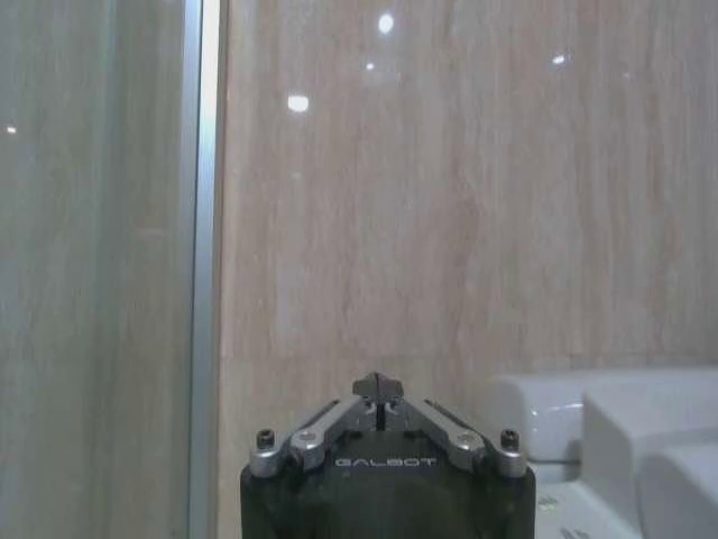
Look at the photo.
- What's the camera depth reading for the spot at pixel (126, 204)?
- 481 mm
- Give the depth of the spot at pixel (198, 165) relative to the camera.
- 499 mm
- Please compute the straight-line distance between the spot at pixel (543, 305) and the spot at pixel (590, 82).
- 320 mm
